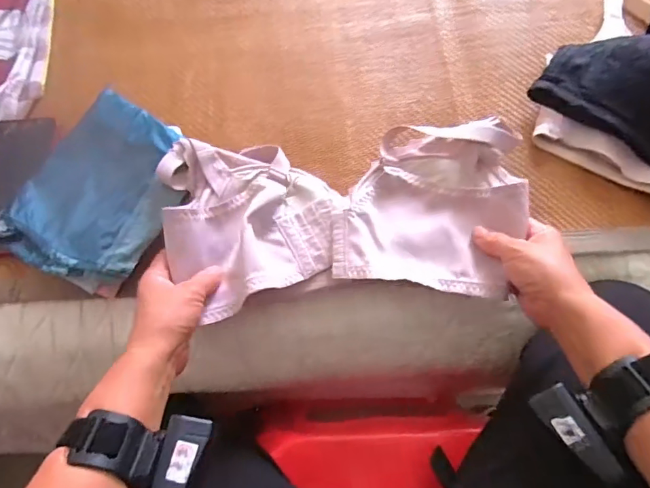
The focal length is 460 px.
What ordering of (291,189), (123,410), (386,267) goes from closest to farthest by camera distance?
(123,410) < (386,267) < (291,189)

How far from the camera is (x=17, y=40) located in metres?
0.56

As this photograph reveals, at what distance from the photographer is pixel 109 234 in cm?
43.7

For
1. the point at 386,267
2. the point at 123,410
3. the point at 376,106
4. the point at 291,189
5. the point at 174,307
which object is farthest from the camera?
the point at 376,106

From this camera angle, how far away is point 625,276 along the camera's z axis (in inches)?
19.07

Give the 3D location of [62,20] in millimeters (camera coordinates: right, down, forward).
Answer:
(-321, -273, 566)

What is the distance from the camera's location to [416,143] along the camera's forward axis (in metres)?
0.49

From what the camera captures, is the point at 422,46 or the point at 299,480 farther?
the point at 422,46

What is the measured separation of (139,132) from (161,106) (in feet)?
0.27

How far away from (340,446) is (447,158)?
0.32 m

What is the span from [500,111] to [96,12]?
499mm

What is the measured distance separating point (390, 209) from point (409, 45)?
231mm

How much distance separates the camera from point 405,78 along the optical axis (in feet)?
1.79

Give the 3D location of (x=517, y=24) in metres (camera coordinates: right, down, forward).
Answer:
(0.235, -0.266, 0.562)

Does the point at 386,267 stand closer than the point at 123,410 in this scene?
No

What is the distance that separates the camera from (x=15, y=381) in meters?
0.46

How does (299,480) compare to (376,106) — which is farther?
(376,106)

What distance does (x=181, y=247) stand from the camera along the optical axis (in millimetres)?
417

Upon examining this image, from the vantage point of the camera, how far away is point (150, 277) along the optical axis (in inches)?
15.76

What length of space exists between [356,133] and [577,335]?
0.30 meters

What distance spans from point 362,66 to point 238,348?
0.35 m

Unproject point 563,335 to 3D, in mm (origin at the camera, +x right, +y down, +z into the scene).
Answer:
(190, 73, 368)

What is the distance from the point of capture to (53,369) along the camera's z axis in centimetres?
46.1
